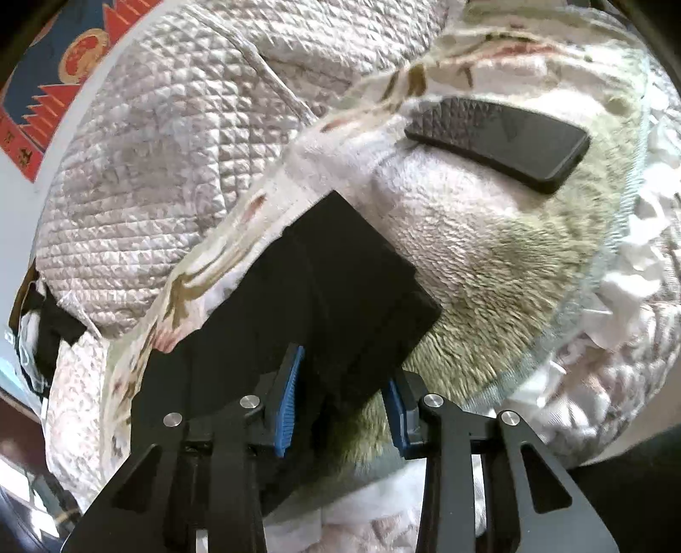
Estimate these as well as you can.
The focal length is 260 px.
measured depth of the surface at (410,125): 20.9 centimetres.
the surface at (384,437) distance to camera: 11.1 centimetres.
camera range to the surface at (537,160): 10.9 centimetres.
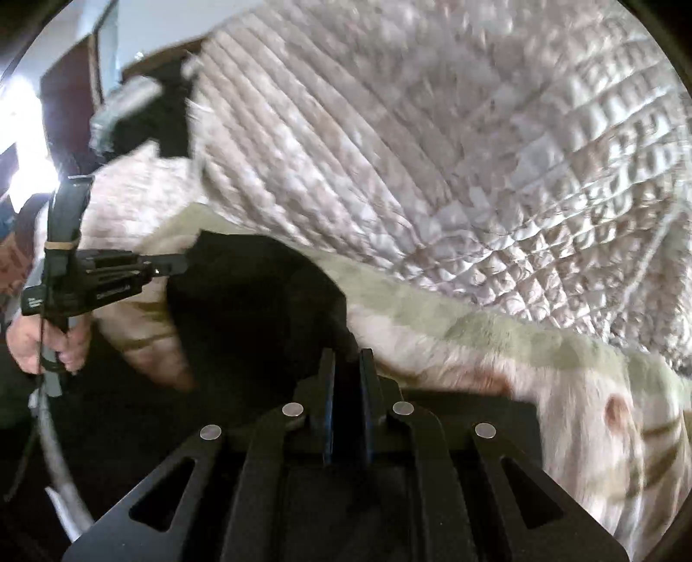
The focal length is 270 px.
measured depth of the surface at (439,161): 27.3 centimetres.
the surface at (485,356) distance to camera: 24.4 centimetres.
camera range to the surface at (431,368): 24.8 centimetres.
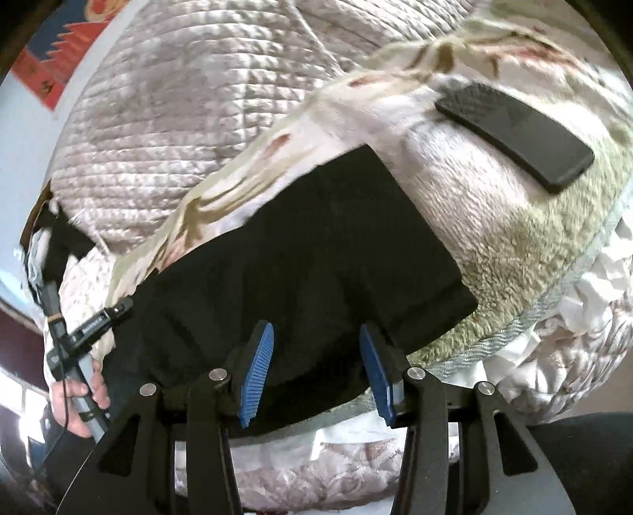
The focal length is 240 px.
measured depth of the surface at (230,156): 48.0 centimetres.
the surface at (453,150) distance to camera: 15.6 centimetres.
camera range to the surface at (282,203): 21.9 centimetres.
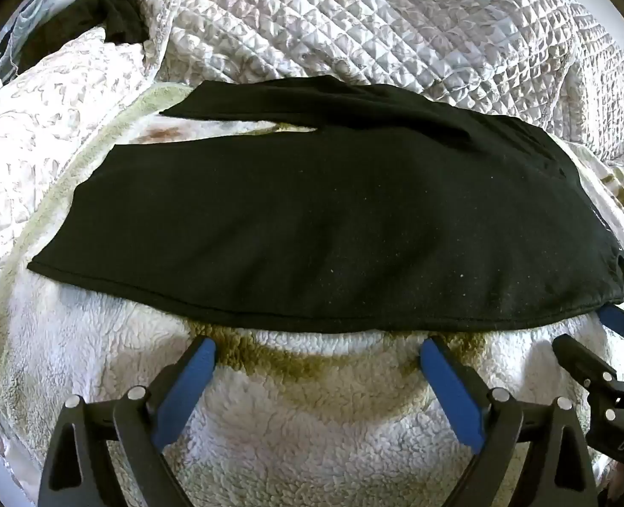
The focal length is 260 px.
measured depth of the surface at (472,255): 12.9 centimetres.
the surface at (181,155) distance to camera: 18.7 centimetres.
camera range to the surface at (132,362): 9.1 centimetres.
